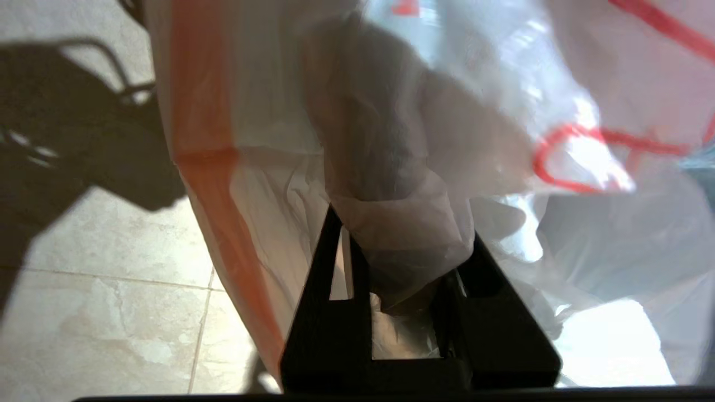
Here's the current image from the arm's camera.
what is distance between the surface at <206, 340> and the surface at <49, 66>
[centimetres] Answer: around 31.2cm
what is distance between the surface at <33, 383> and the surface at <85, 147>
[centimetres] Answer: around 28.0cm
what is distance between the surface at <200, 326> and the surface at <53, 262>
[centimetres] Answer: around 15.8cm
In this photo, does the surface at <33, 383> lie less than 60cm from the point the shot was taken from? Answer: yes
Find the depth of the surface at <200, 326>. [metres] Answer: around 0.419m
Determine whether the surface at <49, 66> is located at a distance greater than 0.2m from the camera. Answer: yes
